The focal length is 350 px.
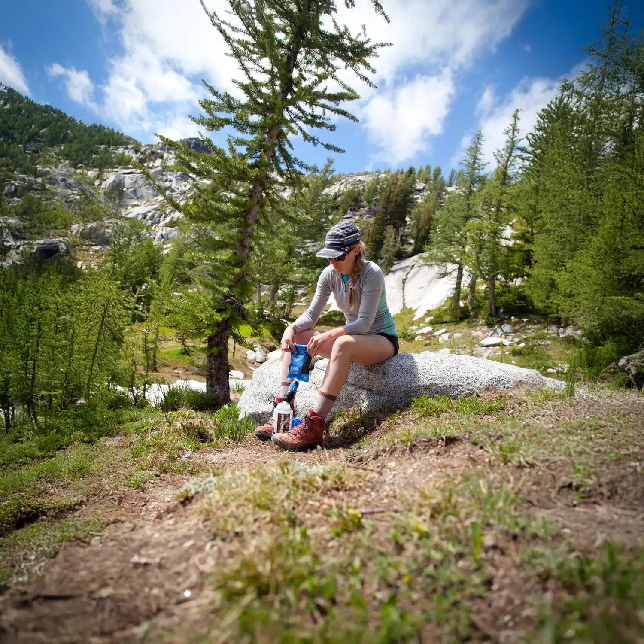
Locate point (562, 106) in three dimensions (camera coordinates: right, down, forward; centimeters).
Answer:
(1549, -1386, 2236)

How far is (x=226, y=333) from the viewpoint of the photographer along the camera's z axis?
7355 mm

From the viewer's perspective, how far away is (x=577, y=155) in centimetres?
1777

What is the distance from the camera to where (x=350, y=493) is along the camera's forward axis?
7.73 feet

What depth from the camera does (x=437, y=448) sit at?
9.66 feet

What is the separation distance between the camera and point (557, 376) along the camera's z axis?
9062 mm

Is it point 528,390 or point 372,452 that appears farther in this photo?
point 528,390

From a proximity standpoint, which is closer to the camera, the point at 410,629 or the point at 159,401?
the point at 410,629

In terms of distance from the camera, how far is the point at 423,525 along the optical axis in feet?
5.84

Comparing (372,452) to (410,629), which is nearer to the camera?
(410,629)

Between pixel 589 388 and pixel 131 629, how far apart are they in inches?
211

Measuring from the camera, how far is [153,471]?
148 inches

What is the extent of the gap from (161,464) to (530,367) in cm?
1434

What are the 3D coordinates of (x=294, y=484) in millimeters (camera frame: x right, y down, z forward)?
(-186, 1107, 2371)

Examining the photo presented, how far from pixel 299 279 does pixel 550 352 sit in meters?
21.1

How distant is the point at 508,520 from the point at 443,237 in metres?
30.4

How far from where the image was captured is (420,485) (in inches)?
87.0

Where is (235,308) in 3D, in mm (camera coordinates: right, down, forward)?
(-1779, -271, 7176)

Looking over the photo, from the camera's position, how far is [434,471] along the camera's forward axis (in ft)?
8.17

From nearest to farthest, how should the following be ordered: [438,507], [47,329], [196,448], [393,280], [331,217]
[438,507], [196,448], [47,329], [331,217], [393,280]

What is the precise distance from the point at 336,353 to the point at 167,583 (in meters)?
2.84

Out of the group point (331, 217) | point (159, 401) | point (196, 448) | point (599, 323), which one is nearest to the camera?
point (196, 448)

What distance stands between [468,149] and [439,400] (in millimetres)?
30157
